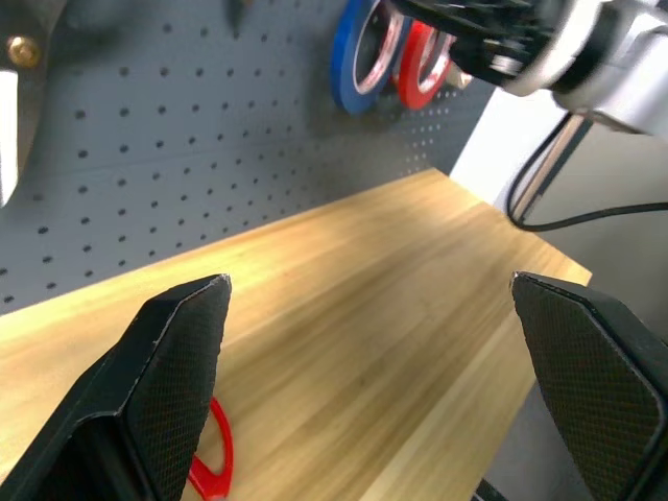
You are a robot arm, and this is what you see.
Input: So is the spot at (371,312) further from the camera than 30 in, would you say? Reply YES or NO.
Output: NO
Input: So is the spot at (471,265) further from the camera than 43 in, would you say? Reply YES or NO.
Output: NO
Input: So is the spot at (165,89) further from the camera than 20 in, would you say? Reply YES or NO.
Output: NO
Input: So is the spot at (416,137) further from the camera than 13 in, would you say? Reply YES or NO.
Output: YES
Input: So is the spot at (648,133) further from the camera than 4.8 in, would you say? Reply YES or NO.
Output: YES
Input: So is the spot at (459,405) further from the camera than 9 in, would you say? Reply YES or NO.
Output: YES
